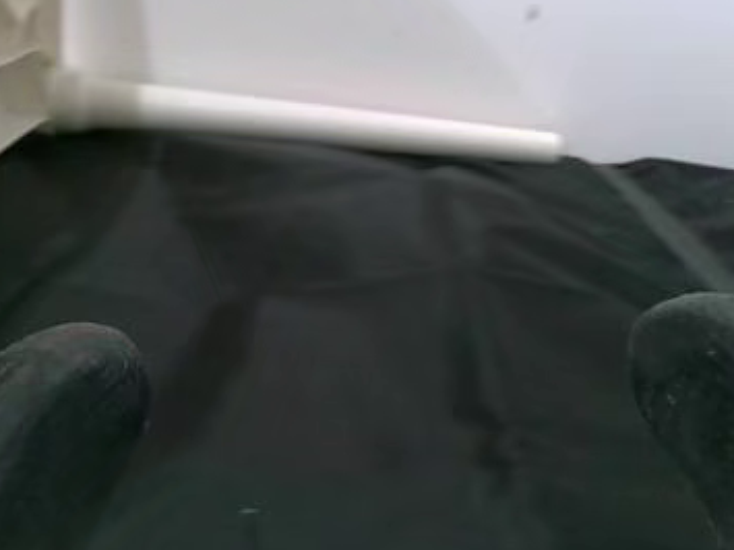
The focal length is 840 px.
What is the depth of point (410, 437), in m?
0.282
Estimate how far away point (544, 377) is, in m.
0.326
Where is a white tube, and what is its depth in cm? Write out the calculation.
Pixel: (83, 102)
Opposite edges: (52, 98), (558, 134)
Span in pixels = √((558 − 52)² + (134 − 98)²) = 507 px
Actual span ≈ 40.8 cm
Distance from the camera = focal length × actual span / span in pixels = 840 × 40.8 / 507 = 67.6 cm
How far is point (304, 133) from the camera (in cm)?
67.6
